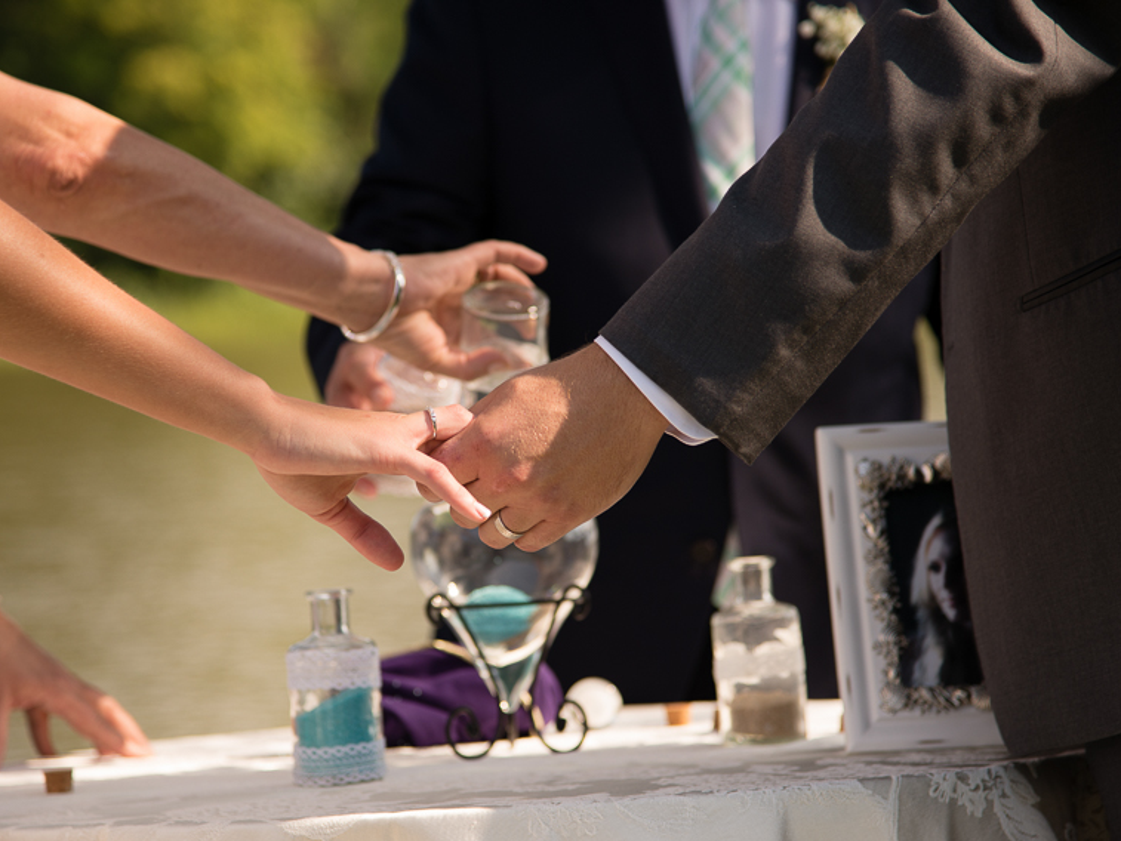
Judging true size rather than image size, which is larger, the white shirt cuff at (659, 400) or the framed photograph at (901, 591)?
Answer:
The framed photograph is the larger one.
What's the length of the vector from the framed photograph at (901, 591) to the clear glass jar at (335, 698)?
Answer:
About 0.37 m.
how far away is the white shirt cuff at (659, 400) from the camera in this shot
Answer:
Approximately 1.13 m.
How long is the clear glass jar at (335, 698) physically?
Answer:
Estimated 0.12 m.
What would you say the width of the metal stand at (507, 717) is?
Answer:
Roughly 0.09 m.
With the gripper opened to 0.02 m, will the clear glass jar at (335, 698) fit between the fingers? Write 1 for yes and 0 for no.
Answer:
0
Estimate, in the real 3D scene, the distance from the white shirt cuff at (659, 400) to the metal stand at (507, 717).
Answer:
Roughly 0.30 m.
